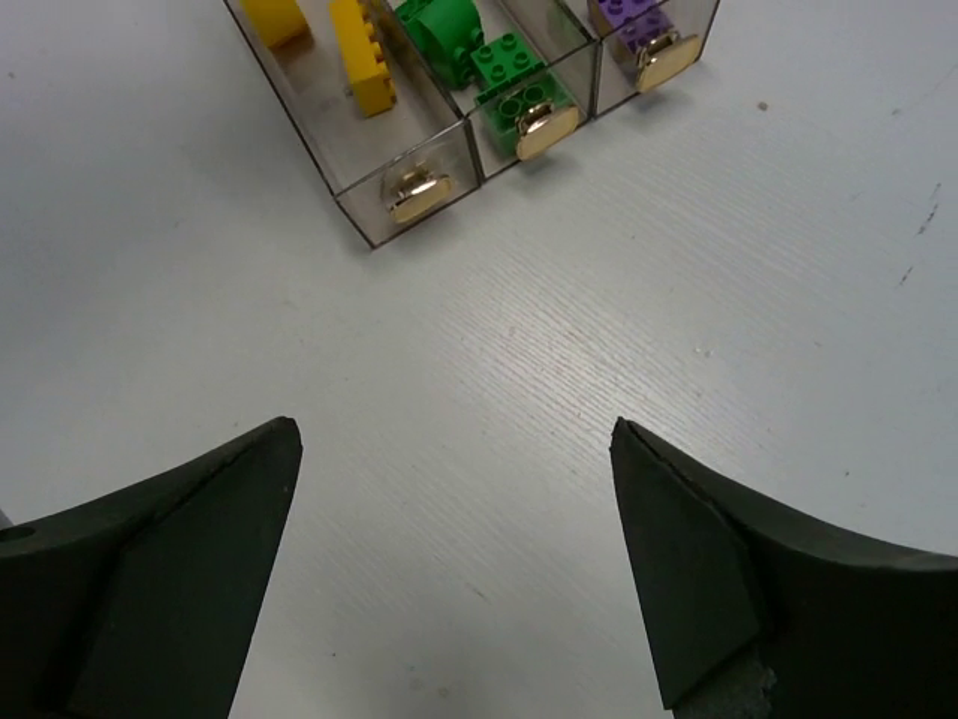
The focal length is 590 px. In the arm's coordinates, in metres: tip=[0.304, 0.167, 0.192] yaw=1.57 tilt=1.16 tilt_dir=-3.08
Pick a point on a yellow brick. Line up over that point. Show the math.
Yellow brick: pixel (374, 90)
Going straight down, the gripper lands at: (509, 486)
Error right in the image ≈ -0.080 m
Error up in the image ≈ 0.237 m
Image right, in the arm's axes = (cos(yaw), sin(yaw)) = (cos(1.57), sin(1.57)) = (0.001, 1.000)
Image up, in the arm's axes = (-sin(yaw), cos(yaw)) = (-1.000, 0.001)
Move = error right × image right + error up × image up = -0.080 × (0.001, 1.000) + 0.237 × (-1.000, 0.001) = (-0.237, -0.080) m
Goal = tip + move = (0.304, 0.167) + (-0.237, -0.080) = (0.067, 0.087) m
Length of the move = √((-0.237)² + (-0.080)²) = 0.250 m
Already lined up (within 0.02 m)? 0.250 ≥ 0.02, so no
